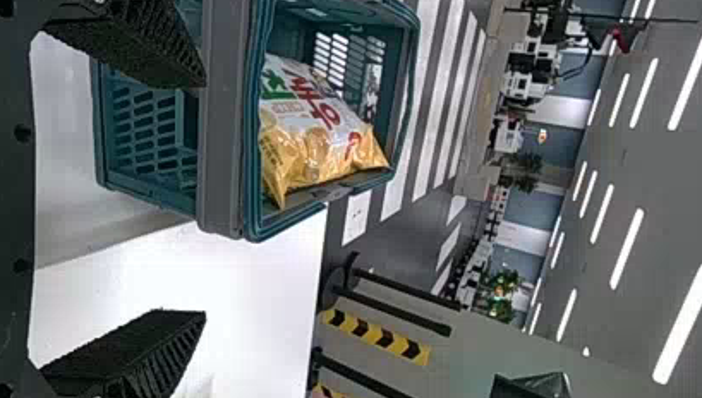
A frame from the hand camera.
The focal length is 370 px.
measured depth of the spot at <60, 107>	0.27 m
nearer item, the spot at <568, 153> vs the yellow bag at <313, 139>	the yellow bag at <313, 139>
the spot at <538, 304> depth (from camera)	11.47 m
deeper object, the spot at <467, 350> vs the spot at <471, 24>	the spot at <471, 24>
